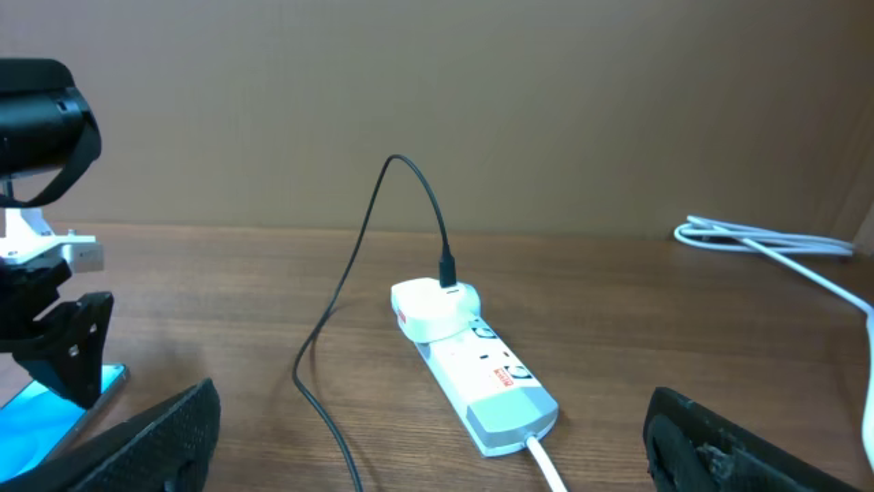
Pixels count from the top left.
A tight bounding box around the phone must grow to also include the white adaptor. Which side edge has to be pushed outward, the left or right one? Right.
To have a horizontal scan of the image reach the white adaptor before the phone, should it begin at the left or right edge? Right.
